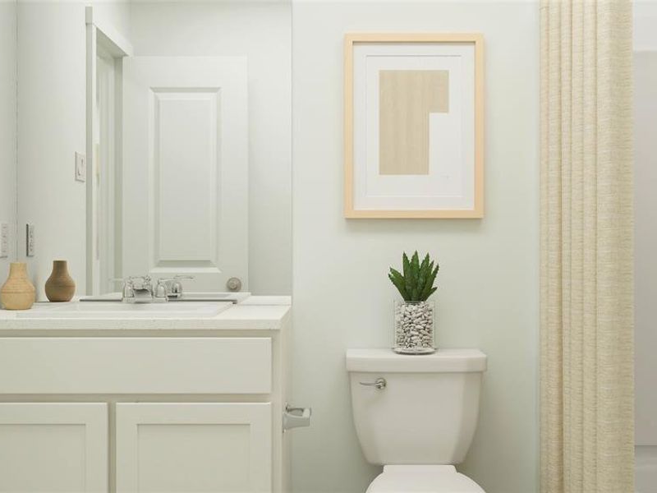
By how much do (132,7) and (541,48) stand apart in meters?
1.29

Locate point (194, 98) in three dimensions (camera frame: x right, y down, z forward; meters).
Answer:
(-0.43, -0.47, 2.12)

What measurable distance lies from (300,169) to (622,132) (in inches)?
38.8

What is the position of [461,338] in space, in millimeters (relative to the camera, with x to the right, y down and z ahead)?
(418, 288, 2094)

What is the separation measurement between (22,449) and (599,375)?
4.58 ft

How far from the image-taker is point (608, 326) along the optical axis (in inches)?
56.4

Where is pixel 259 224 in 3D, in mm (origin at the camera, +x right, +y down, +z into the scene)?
(-217, -69, 2121)

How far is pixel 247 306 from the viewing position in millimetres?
2077

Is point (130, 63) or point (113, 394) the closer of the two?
point (113, 394)

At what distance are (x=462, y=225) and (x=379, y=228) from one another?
0.26 metres

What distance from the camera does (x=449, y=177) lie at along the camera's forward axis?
81.7 inches

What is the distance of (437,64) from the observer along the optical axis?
6.80 feet

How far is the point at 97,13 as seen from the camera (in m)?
2.15

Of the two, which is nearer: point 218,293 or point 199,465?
point 199,465

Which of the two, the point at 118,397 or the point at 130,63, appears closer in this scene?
the point at 118,397

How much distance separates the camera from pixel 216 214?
213cm

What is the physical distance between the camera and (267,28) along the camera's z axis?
2133 mm

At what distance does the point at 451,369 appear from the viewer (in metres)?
1.89

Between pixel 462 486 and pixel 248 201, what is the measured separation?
1054mm

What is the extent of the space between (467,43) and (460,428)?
1.17 metres

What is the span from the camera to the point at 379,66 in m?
2.08
